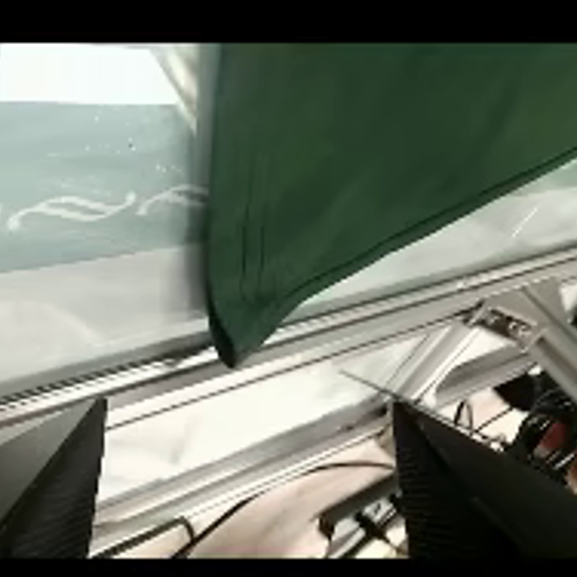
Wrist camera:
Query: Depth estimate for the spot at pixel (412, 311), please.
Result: 37.5 centimeters
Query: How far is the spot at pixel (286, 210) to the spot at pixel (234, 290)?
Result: 3.6 centimeters
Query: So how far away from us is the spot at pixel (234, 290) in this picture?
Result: 25.5 centimeters
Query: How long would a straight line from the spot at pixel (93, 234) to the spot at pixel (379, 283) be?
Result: 16.3 centimeters
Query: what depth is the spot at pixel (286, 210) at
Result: 23.8 centimeters
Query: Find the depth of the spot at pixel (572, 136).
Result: 33.0 centimeters
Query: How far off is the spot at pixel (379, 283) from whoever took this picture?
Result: 32.7 centimeters
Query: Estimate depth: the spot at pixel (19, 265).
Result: 18.4 centimeters
